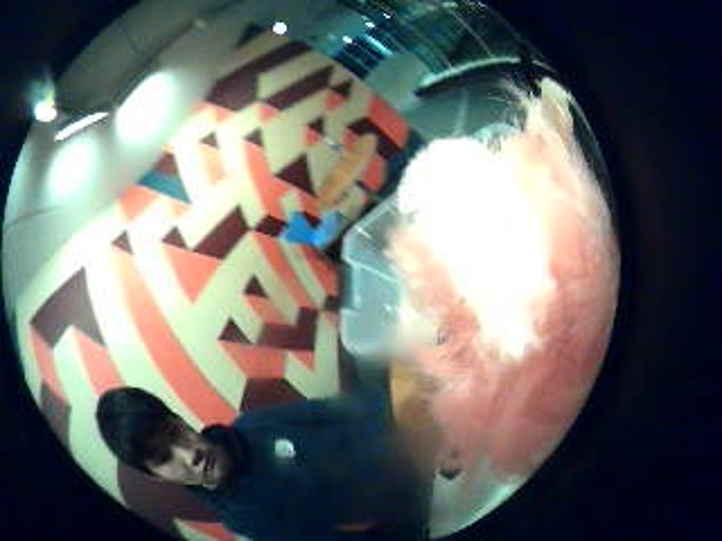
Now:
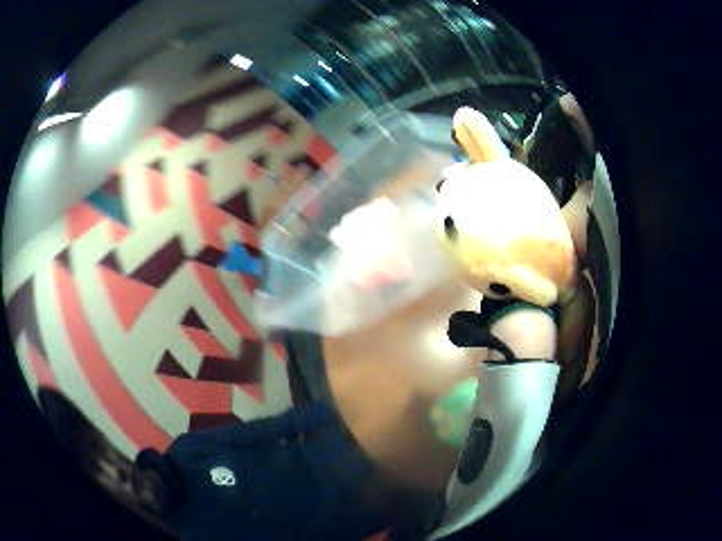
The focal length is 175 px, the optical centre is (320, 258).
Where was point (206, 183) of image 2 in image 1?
[262, 153]
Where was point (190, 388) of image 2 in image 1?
[250, 354]
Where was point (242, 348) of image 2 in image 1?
[299, 315]
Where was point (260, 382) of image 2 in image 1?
[312, 349]
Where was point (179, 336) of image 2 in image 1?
[242, 305]
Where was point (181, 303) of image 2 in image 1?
[244, 272]
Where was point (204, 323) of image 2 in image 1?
[265, 291]
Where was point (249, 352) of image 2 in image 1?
[305, 320]
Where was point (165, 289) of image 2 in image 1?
[229, 260]
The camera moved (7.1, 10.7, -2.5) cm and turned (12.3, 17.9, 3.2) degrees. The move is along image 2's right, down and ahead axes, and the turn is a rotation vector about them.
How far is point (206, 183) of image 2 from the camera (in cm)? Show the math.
Same point in image 1: (262, 153)
Lens distortion: too large to triangulate
Depth ≈ 203.9 cm
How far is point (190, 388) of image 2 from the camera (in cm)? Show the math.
Same point in image 1: (250, 354)
Lens distortion: too large to triangulate
Depth ≈ 82.4 cm
